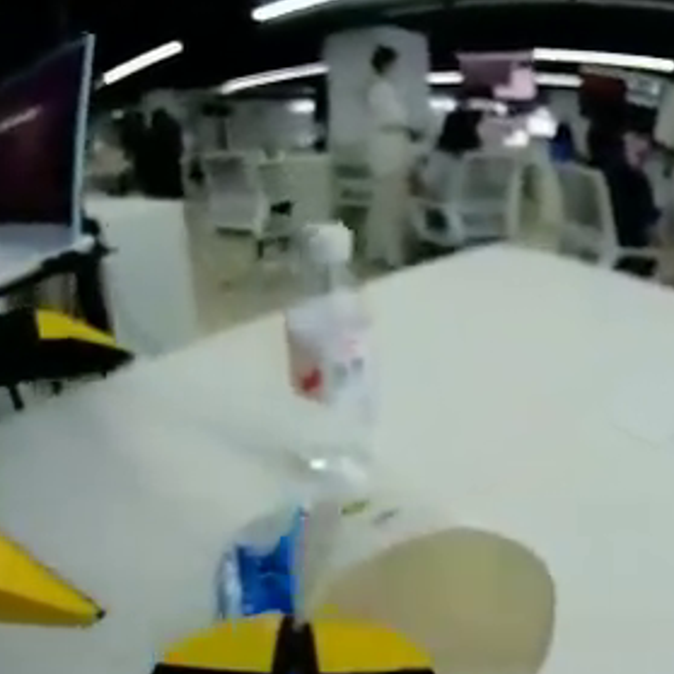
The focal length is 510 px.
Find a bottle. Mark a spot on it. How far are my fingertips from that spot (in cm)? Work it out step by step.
Where the fingertips would meet: pixel (327, 598), depth: about 12.8 cm
Bottle: pixel (327, 322), depth: about 33.2 cm
Forward = object depth - fingertip depth = 33.2 - 12.8 = 20.4 cm
Right of the fingertips: about 1.6 cm
Down from the fingertips: about -9.9 cm
Total distance = sqrt(forward^2 + right^2 + down^2) = sqrt(20.4^2 + 1.6^2 + (-9.9)^2) = 22.7 cm
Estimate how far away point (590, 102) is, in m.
2.35
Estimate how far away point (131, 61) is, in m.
4.73
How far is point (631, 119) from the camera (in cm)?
220.5
